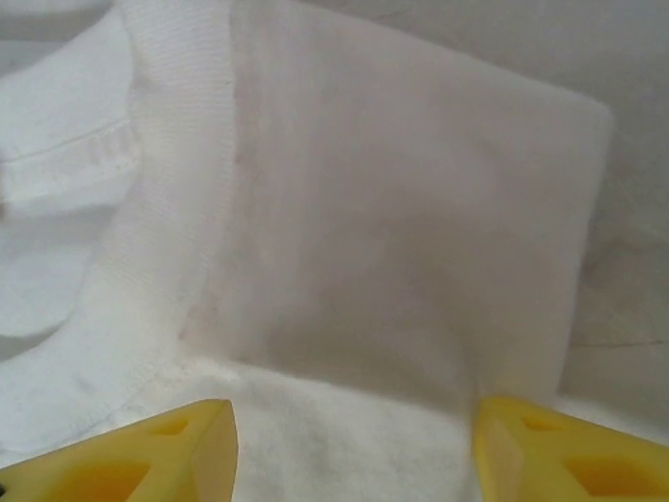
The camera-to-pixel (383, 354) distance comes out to 10 centimeters.
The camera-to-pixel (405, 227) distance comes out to 10 centimeters.
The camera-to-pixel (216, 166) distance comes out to 11 centimeters.
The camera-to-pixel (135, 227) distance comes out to 11 centimeters.
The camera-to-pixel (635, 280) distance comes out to 9 centimeters.
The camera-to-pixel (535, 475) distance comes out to 7 centimeters.
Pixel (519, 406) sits 8 centimeters from the camera.
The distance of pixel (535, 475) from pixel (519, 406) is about 2 centimeters.
